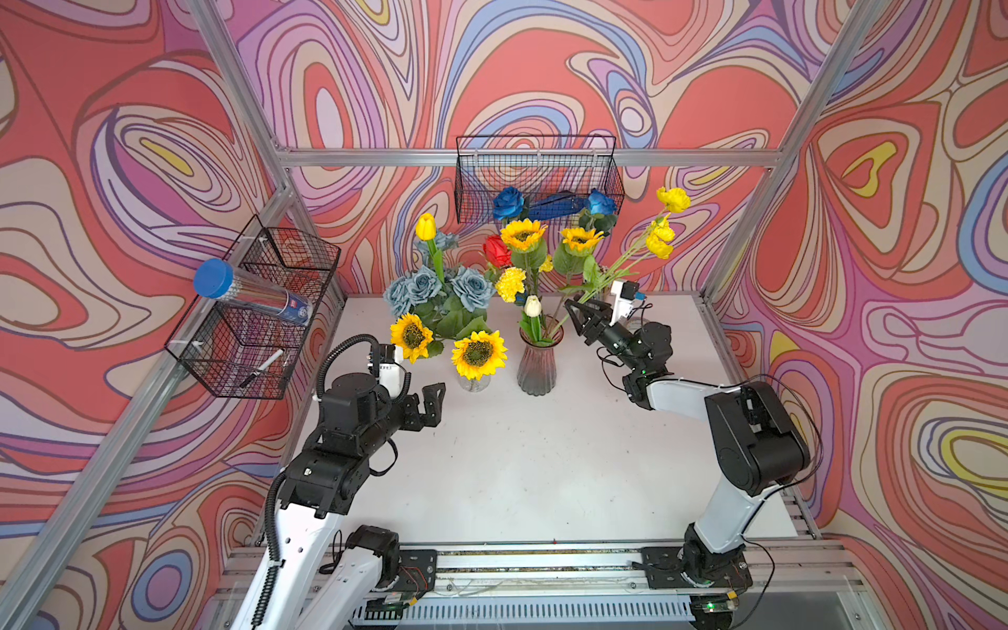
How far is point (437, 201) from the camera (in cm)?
101.9
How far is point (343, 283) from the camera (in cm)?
121.3
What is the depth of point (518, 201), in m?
0.763
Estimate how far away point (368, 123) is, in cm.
87.2
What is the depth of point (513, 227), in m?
0.737
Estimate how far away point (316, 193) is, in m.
0.990
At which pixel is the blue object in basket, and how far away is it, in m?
(553, 206), 0.920 m
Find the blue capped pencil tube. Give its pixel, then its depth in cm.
(221, 280), 62.4 cm
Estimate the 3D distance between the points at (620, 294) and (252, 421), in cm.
83.4
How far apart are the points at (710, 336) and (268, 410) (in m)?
1.195
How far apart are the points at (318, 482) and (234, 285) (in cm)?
39.3
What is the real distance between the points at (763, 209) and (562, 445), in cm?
80.4
